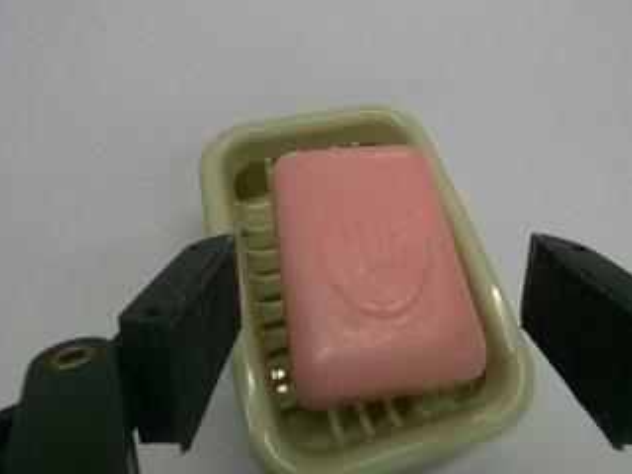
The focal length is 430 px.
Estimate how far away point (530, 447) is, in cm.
14.3
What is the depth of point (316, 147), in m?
0.168
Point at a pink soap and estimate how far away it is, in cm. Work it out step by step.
Pixel: (372, 271)
Edges: (358, 147), (394, 396)
Size in pixels = sqrt((394 - 358)**2 + (396 - 147)**2) = 252 px
True size ~ 7.6 cm
Depth = focal length * true size / size in pixels = 430 * 7.6 / 252 = 13.0 cm
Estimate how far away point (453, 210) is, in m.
0.148
